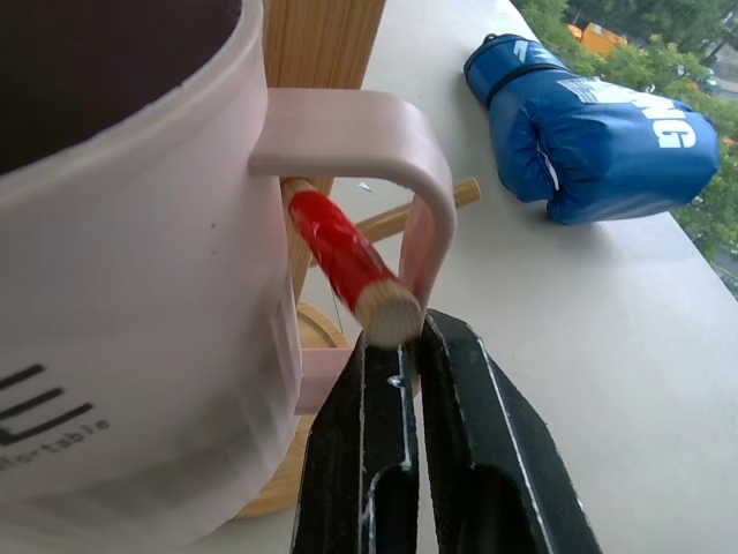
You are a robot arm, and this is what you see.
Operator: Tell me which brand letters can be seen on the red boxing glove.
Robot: The boxing glove is blue, not red, and the white letters "NG" can be seen on it.
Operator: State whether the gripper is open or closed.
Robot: Closed or nearly closed
Operator: Which has the larger depth value, point (707, 279) or point (204, 366)?
Robot: Point (707, 279).
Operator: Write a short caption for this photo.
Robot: A black gripper reaches toward a pale pink mug hanging on a wooden peg, with a boxing glove in the background.
